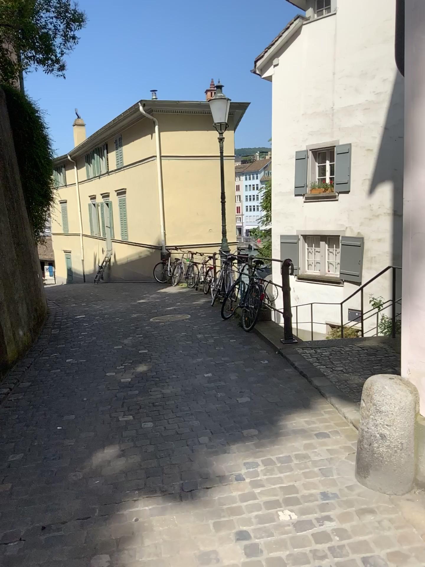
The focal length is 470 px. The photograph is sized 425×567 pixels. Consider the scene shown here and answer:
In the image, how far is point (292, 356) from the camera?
4.84m

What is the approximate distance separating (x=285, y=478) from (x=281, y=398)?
119 centimetres

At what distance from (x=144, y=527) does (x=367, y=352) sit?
2978 millimetres

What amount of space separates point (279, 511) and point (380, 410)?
2.29 feet

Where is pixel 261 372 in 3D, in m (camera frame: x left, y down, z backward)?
(-0.45, 0.86, -4.48)

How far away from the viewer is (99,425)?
3490mm

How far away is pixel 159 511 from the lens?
2346 mm

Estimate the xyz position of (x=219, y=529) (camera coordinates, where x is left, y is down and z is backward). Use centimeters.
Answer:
(-3, 113, -216)

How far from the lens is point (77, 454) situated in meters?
3.05

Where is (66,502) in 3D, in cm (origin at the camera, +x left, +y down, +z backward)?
(78, 117, -250)

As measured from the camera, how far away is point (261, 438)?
3051mm

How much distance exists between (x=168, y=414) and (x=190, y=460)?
80cm

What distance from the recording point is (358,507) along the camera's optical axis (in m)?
2.27

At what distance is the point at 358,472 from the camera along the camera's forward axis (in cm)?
248

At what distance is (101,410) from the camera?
12.5 feet

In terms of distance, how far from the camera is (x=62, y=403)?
4.05 m
